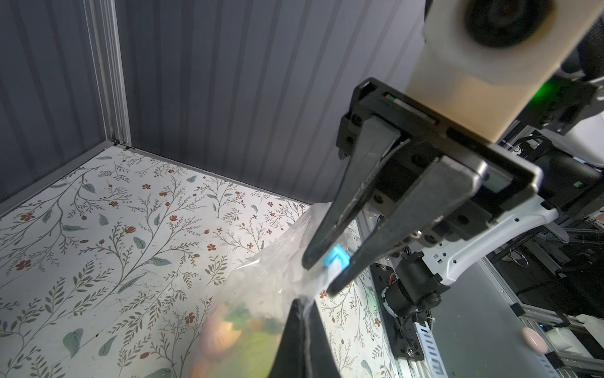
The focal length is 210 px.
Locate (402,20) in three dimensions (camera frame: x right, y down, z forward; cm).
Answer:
(21.1, -33.3, 44.6)

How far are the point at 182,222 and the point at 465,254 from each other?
55.2cm

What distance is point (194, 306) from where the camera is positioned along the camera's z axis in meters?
0.35

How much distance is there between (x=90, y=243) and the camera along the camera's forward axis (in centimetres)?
36.2

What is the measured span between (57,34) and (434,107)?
0.63m

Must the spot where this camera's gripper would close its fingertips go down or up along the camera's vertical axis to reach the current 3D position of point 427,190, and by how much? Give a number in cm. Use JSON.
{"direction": "up", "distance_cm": 5.0}

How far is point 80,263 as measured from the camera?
0.34 meters

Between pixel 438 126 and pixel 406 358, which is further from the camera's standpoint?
pixel 406 358

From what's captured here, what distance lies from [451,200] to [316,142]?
1.721ft

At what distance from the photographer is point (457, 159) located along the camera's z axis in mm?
102

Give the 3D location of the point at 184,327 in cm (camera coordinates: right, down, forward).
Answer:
(-18.1, 19.9, 32.6)

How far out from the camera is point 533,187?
97 millimetres

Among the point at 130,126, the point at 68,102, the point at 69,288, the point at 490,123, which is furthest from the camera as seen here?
the point at 130,126

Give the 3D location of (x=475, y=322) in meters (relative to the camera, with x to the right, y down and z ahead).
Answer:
(0.455, 0.325, 0.554)

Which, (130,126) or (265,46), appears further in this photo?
(130,126)

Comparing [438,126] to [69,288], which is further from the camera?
[69,288]

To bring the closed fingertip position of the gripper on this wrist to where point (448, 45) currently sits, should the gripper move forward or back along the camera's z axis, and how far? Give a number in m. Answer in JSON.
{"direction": "back", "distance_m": 0.026}

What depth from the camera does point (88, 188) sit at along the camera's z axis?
432 millimetres

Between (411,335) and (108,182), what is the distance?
28.23 inches

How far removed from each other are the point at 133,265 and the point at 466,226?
1.521 ft

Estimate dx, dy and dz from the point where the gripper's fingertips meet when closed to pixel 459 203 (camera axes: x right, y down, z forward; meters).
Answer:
(0.072, -0.045, 0.002)

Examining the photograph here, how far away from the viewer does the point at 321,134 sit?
590 mm

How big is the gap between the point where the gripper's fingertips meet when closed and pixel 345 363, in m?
0.37

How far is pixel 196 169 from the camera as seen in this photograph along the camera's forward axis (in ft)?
1.97

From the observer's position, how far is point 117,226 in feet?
1.31

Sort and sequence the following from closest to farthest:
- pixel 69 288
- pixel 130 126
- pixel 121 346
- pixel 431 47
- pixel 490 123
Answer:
1. pixel 431 47
2. pixel 490 123
3. pixel 121 346
4. pixel 69 288
5. pixel 130 126

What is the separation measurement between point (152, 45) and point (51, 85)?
198mm
